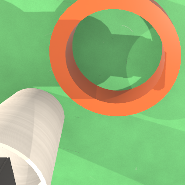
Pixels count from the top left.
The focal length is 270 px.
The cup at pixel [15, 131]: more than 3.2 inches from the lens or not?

yep

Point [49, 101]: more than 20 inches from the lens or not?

nope

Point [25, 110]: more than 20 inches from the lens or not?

nope

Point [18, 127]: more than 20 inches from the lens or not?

nope

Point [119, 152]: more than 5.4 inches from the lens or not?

yep

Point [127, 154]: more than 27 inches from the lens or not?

nope

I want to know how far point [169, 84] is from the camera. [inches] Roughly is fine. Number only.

8

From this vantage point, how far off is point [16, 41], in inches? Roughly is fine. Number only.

9

